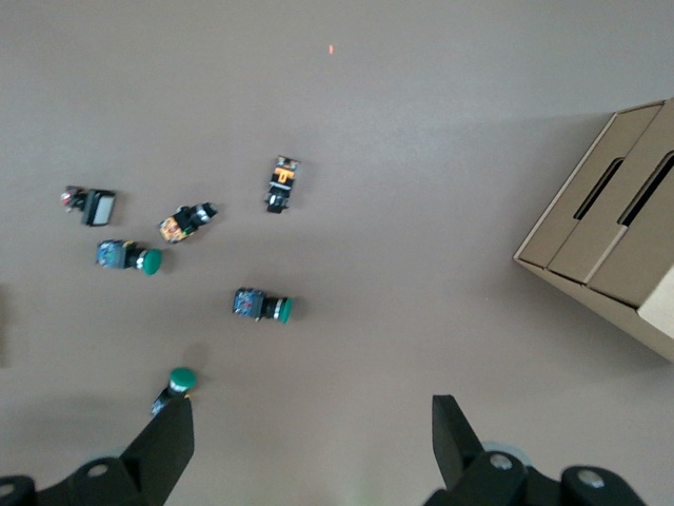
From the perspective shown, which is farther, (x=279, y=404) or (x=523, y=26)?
(x=279, y=404)

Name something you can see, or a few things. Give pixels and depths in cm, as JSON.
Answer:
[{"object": "green-capped push buttons", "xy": [261, 306], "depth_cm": 57.1}]

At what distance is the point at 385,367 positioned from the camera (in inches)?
24.34

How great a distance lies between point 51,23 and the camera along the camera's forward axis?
53.4cm

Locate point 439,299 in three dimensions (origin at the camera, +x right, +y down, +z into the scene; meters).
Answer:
(0.147, 0.067, 0.600)

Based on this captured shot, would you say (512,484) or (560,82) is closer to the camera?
(512,484)

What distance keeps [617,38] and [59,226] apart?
2.663ft

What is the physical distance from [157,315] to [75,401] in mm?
196

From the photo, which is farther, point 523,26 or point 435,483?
point 435,483

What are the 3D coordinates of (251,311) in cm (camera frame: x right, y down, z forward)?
(-12.3, 7.9, 57.0)

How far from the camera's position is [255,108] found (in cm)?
55.2

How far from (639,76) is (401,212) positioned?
36.8cm

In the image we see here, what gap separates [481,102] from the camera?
55.2 centimetres

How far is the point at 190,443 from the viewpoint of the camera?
0.485 ft

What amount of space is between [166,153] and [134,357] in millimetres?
310

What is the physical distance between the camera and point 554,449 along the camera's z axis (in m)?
0.642

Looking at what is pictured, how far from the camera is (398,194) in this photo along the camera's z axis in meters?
0.573

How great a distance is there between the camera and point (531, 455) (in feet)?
2.114
